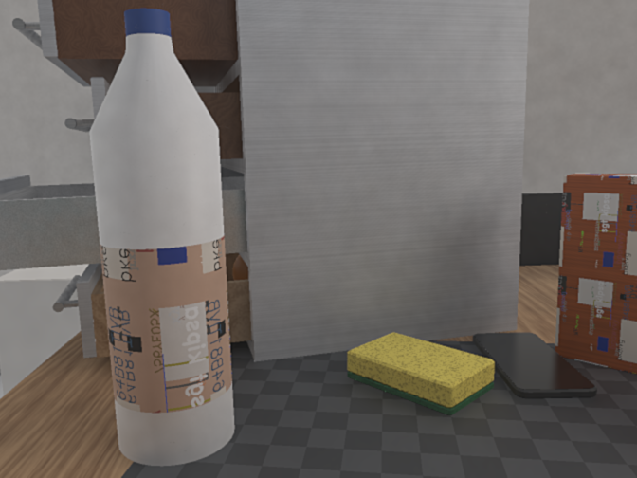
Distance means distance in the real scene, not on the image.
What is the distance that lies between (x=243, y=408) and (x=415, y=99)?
346mm

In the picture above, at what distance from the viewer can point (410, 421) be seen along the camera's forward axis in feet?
1.440

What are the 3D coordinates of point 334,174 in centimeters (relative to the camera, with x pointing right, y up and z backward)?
(1.6, 6.6, -55.7)

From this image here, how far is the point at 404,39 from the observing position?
554mm

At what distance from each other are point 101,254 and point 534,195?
787mm

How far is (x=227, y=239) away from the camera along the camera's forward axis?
56.2 cm

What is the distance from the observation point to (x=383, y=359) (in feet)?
1.626

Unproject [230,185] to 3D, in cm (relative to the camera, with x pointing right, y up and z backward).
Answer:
(-12.7, 7.7, -78.9)

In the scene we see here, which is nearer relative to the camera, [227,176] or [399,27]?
[399,27]

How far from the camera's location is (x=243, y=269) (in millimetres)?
716

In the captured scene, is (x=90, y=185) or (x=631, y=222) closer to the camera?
(x=631, y=222)

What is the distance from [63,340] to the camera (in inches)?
71.29

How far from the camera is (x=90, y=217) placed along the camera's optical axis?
52.3 centimetres

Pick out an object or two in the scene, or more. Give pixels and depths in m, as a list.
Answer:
- phone [533, 366]: 0.521 m
- box [616, 269]: 0.517 m
- sponge [422, 372]: 0.468 m
- bottle [162, 253]: 0.358 m

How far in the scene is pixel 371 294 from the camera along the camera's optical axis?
0.589 meters

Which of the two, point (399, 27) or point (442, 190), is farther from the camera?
point (442, 190)

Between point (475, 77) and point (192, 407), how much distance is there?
1.415ft

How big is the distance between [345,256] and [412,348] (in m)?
0.117
